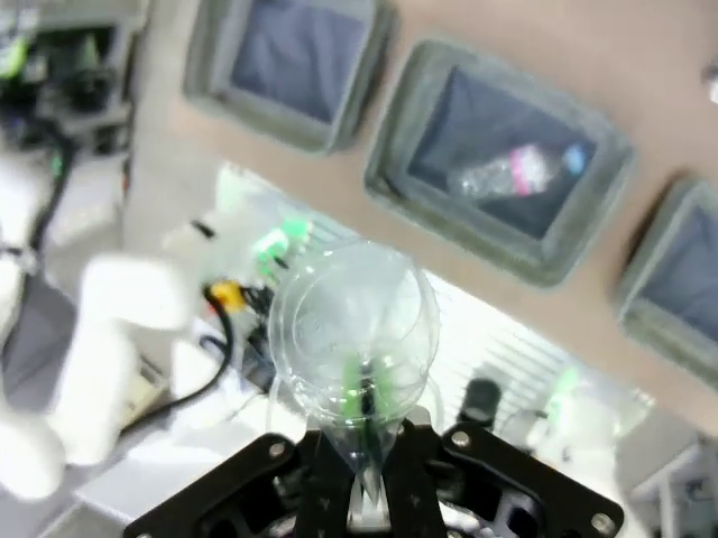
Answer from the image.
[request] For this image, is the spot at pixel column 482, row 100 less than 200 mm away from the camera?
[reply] No.
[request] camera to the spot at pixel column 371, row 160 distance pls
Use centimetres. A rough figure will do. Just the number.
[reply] 50
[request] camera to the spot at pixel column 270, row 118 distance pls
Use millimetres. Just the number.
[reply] 596
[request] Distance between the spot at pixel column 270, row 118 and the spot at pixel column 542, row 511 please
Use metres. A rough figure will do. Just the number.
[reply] 0.63
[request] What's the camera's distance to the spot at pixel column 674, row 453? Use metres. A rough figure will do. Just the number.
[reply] 1.43
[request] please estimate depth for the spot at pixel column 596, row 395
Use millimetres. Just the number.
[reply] 702
